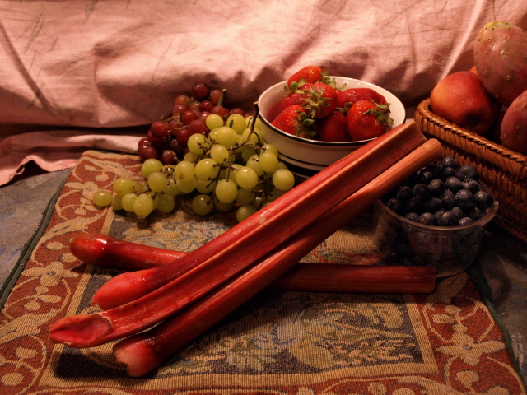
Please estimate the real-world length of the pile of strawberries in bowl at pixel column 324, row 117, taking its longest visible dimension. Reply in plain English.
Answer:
Looks like 141 mm.
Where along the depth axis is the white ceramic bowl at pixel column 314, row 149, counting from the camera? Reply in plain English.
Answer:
I'd say 534 mm.
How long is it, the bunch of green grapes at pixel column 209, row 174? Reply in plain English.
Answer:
Looks like 191 mm.
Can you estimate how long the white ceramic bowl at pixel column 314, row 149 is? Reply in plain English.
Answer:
141 mm end to end.
